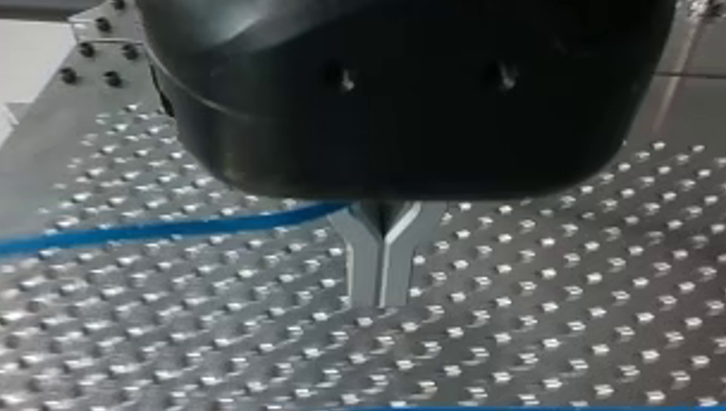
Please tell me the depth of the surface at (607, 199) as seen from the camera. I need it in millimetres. Around 376 mm
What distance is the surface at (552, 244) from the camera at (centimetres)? Around 35.5 cm
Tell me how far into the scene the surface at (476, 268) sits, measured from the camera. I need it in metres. Around 0.343 m
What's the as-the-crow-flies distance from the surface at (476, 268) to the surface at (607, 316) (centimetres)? Around 6.0 cm
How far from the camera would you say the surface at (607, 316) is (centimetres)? Around 32.3 cm
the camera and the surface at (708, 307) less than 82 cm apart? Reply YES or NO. YES
